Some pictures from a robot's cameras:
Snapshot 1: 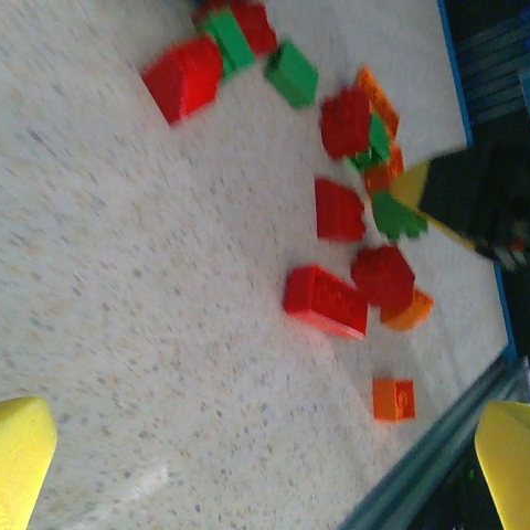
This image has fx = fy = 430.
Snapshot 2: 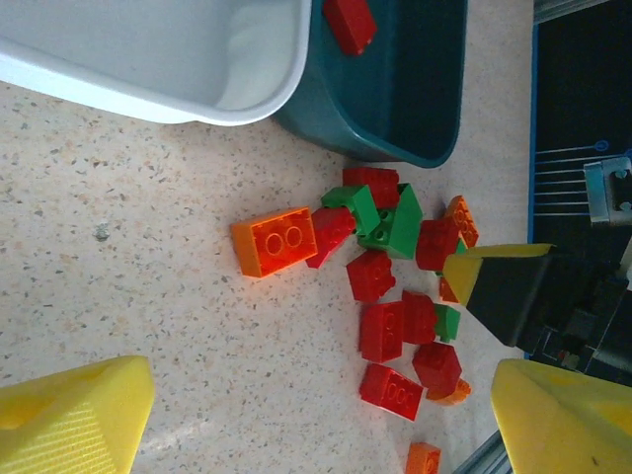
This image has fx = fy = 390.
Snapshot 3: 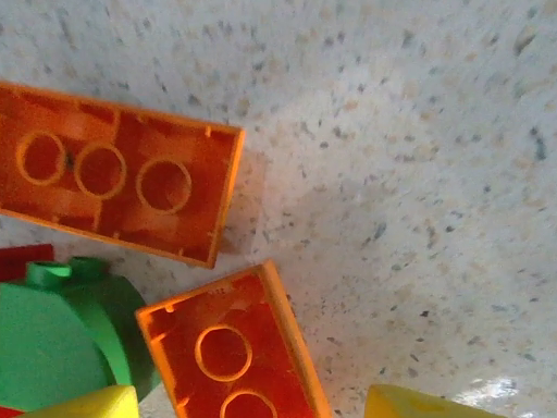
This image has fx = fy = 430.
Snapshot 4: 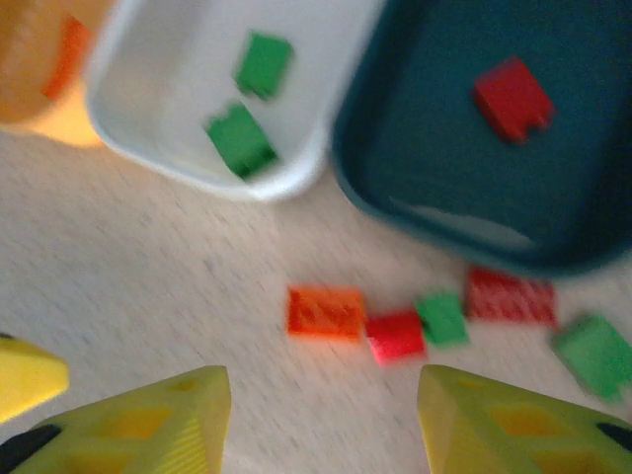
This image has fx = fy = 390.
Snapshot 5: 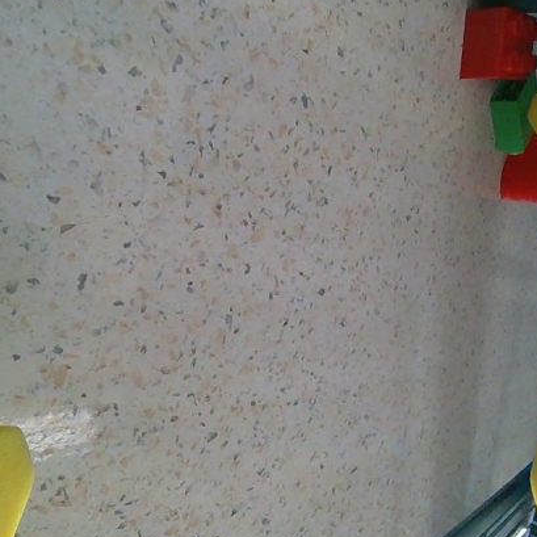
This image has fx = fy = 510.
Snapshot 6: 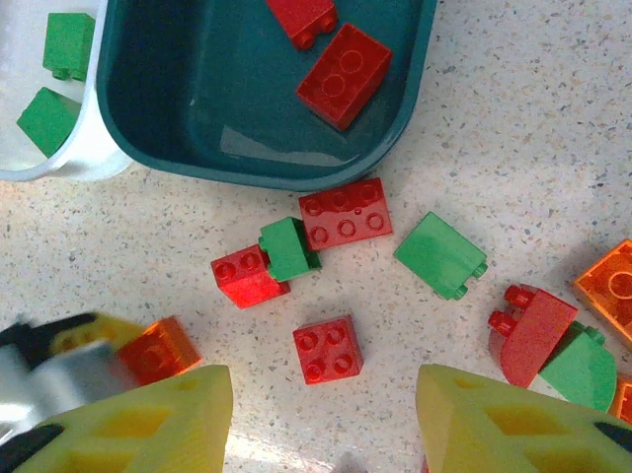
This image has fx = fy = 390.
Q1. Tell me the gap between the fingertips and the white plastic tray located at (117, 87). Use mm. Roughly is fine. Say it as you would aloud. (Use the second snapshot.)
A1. one hundred ten millimetres

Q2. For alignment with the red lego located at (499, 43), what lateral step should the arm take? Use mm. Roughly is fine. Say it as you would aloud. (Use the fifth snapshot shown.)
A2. one hundred four millimetres to the right

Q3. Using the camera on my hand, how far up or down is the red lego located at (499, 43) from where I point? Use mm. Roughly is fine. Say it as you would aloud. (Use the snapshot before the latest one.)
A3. fifty-eight millimetres up

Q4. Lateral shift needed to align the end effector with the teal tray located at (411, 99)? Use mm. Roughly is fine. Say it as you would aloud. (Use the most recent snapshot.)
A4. thirty-eight millimetres to the right

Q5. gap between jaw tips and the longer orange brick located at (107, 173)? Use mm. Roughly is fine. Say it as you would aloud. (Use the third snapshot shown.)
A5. sixty-three millimetres

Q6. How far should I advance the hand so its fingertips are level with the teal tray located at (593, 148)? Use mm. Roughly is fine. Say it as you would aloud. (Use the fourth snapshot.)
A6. one hundred seventy-three millimetres

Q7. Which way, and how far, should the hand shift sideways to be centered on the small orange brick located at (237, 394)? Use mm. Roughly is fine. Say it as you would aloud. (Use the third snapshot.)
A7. three millimetres to the left

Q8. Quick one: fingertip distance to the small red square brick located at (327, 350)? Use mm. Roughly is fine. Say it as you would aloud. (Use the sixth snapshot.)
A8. one hundred twenty-five millimetres

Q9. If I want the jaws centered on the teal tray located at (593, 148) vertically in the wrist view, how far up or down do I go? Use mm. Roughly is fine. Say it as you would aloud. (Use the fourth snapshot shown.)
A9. eighteen millimetres up

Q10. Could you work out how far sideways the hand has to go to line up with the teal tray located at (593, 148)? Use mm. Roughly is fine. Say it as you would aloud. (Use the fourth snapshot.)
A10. one hundred seventy millimetres to the right

